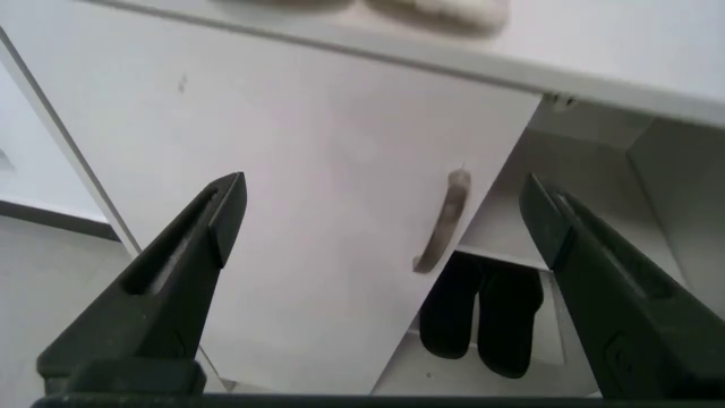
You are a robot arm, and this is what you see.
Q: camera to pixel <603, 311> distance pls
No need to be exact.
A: 0.08 m.
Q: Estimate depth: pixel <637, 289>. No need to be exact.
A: 0.08 m.
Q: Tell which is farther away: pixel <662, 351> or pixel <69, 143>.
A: Pixel <69, 143>.
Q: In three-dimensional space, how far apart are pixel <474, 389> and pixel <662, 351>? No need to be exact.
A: 0.64 m.
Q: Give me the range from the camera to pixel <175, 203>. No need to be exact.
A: 0.37 m.
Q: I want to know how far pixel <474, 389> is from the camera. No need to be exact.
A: 0.62 m.
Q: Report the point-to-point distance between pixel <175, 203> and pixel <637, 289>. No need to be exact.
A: 0.38 m.
